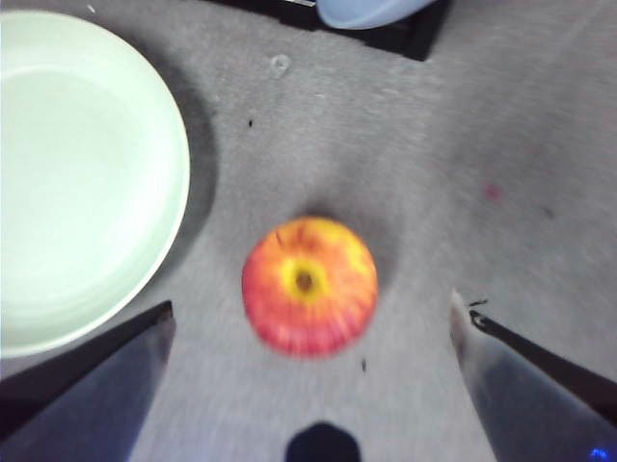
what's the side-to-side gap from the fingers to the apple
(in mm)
left by 3
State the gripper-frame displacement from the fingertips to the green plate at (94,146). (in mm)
left by 137, up by 22 and forward by 156
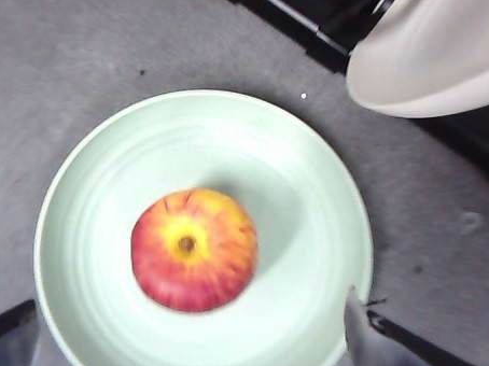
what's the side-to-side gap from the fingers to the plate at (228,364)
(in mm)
right by 21
